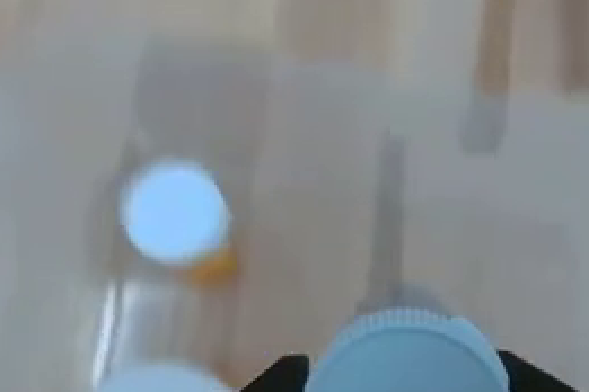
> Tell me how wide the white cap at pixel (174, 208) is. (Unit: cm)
2.6cm
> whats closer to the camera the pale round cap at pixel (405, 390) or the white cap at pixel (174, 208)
the pale round cap
